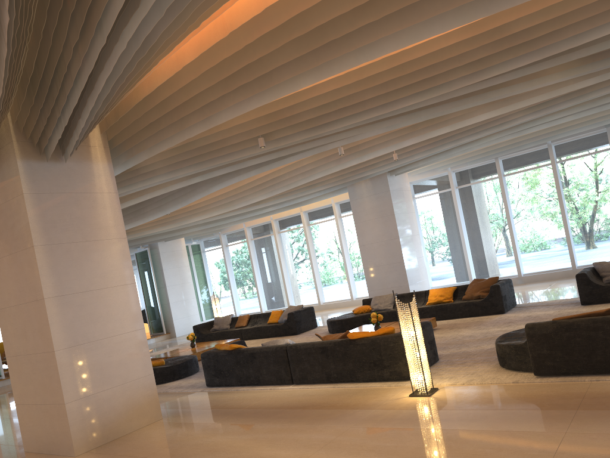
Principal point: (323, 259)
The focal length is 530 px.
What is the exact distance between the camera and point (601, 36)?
5850 mm

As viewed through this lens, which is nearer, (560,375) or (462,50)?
(560,375)

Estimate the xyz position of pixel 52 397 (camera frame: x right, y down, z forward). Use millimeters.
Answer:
(-3221, 1640, 6289)

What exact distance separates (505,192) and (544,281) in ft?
8.54

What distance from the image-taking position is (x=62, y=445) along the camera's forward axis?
20.6 ft

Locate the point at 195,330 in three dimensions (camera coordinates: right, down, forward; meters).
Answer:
(-3.63, 2.02, 15.04)

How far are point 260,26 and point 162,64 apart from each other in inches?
55.4

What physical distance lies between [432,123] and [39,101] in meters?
6.33

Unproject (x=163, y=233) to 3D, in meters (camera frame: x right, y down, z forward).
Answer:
(-5.42, -0.88, 17.93)

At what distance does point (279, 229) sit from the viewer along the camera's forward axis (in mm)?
19342

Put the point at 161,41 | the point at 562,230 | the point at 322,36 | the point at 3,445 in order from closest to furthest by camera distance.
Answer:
the point at 161,41 → the point at 322,36 → the point at 3,445 → the point at 562,230

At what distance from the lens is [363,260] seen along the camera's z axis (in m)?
14.3

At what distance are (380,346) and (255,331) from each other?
754cm

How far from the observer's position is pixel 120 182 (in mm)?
9034

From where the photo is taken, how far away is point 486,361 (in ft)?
22.1

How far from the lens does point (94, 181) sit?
692 centimetres

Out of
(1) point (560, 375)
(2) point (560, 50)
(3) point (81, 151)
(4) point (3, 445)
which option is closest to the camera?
(1) point (560, 375)

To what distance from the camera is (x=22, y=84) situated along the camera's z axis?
5.41 m

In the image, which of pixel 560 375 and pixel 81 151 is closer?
pixel 560 375

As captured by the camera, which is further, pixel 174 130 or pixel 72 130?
pixel 174 130

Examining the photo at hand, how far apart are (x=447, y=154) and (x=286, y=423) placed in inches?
329

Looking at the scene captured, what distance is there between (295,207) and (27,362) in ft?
36.4

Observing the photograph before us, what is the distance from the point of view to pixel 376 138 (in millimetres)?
10125
